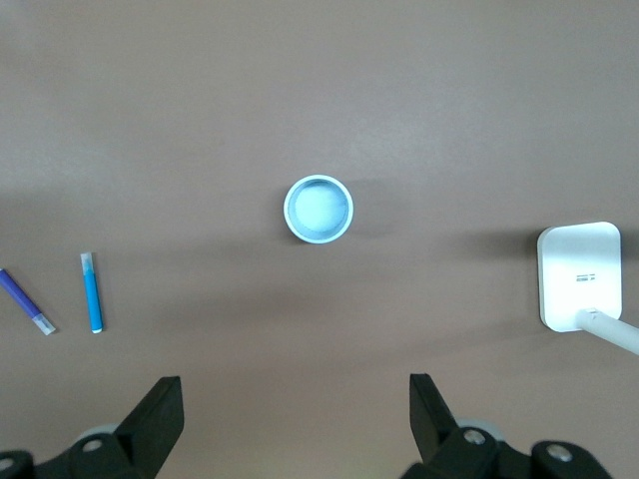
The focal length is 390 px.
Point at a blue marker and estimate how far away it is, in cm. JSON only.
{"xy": [87, 258], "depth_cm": 61.2}
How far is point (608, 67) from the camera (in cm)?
56.2
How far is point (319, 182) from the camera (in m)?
0.569
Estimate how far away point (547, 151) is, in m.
0.580
